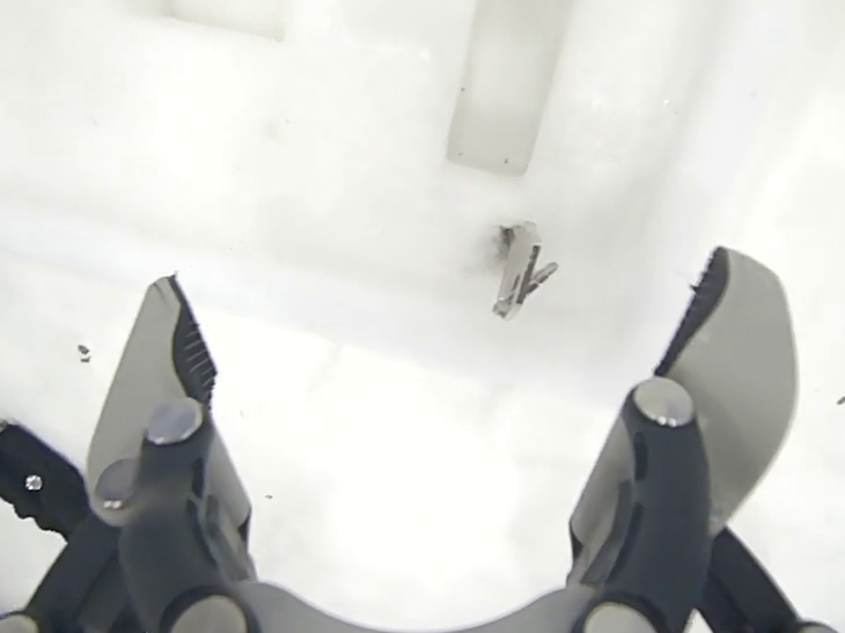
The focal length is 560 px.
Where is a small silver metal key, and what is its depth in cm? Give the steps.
Position in the image: (523, 270)
Edges: (523, 303), (530, 222)
Size in the image = √((530 - 523)² + (303 - 222)²) = 81 px
True size ≈ 2.3 cm
Depth = focal length · true size / size in the image = 560 · 2.3 / 81 = 15.9 cm
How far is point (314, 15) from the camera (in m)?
0.148
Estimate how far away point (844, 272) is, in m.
0.180
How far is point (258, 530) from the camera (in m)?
0.274
